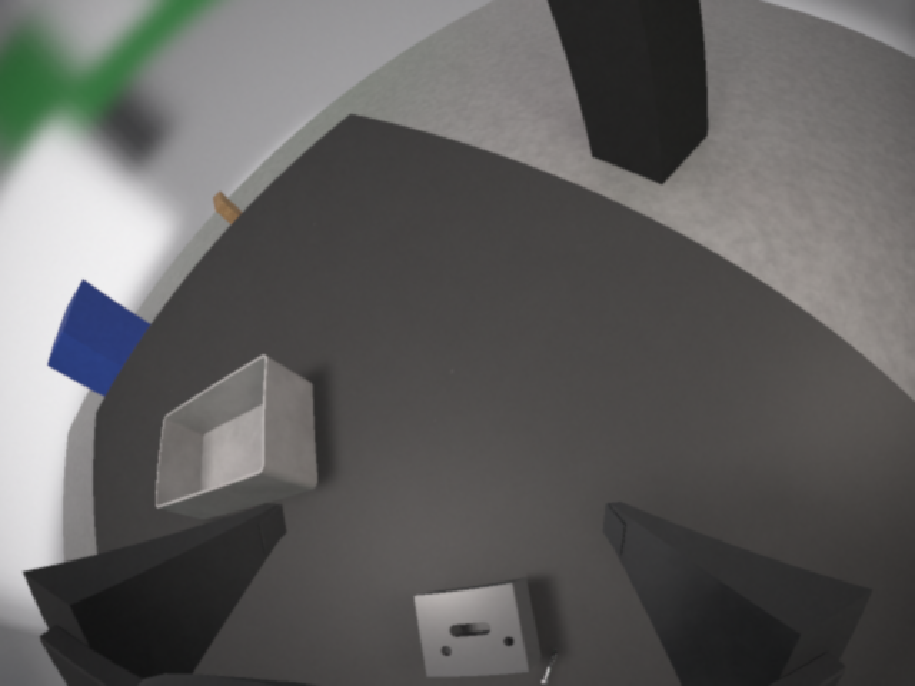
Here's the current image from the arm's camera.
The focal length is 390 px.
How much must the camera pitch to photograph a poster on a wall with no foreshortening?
Approx. 53°
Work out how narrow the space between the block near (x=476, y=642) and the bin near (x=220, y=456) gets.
Approx. 0.159 m
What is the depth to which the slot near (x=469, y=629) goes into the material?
Approx. 0.018 m
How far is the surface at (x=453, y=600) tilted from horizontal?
Approx. 0°
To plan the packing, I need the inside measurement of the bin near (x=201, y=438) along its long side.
Approx. 0.213 m
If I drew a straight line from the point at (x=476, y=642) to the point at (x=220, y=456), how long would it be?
Approx. 0.387 m
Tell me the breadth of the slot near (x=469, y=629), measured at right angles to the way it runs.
Approx. 0.009 m
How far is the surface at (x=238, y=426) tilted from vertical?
Approx. 89°
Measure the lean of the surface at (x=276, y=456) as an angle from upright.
Approx. 0°
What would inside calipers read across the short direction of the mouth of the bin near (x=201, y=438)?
Approx. 0.119 m
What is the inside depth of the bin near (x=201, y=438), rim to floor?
Approx. 0.066 m
